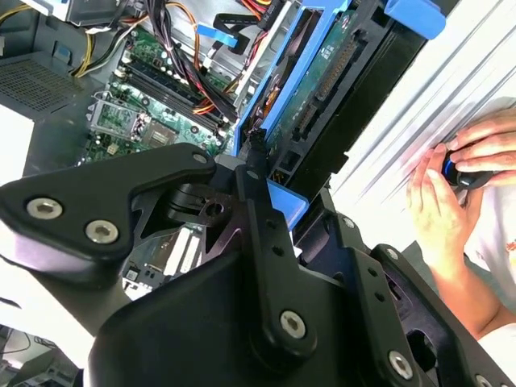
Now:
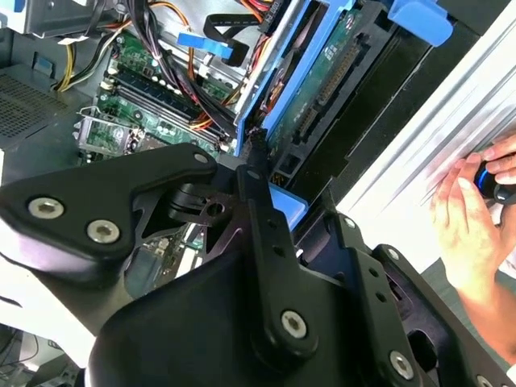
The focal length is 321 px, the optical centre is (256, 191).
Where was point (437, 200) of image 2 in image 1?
[412, 186]
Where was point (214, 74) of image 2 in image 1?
[215, 68]
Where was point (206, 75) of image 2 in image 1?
[209, 68]
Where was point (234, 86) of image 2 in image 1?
[232, 79]
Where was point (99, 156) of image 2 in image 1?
[107, 137]
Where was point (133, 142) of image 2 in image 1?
[139, 126]
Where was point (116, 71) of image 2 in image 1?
[129, 60]
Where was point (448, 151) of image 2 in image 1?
[420, 143]
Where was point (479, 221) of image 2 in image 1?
[448, 204]
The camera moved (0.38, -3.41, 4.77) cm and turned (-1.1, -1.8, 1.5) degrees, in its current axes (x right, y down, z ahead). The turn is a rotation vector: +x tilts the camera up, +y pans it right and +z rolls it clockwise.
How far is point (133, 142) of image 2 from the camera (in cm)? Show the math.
Same point in image 1: (139, 126)
Lens distortion: small
With the camera's turn undone = (139, 126) rotated by (1.1, 1.8, -1.5) degrees = (148, 123)
Parallax in y = 123 - 142 = -19 px
Pixels from centre = 123 - 191 = -68 px
Depth = (focal length * move down - pixels from centre * move ahead) / parallax = (321 * (-3.41) - (-68) * 4.77) / (-19) = (-1094.61 - (-324.36)) / (-19) = -770.25 / (-19) = 40.5 cm
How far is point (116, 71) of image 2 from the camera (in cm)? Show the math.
Same point in image 1: (129, 60)
Lens distortion: small
With the camera's turn undone = (129, 60) rotated by (1.1, 1.8, -1.5) degrees = (136, 58)
Parallax in x = 136 - 116 = 20 px
Pixels from centre = 136 - 256 = -120 px
Depth = (focal length * move right - pixels from centre * move ahead) / parallax = (321 * 0.38 - (-120) * 4.77) / 20 = (121.98 - (-572.4)) / 20 = 694.38 / 20 = 34.7 cm
